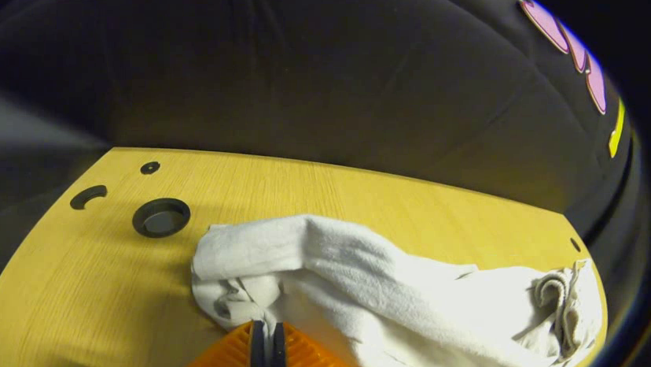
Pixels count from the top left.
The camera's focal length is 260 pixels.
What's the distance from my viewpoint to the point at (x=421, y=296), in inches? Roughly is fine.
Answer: Approximately 4 in.
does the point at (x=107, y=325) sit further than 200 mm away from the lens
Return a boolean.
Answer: false
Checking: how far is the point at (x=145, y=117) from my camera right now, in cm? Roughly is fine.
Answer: Close to 22 cm.
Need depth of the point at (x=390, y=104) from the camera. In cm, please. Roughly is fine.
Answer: Close to 24 cm.
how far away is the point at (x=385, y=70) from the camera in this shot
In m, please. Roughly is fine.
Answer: Somewhere near 0.21 m.
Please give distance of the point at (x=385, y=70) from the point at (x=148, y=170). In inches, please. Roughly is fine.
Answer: Estimated: 11 in.
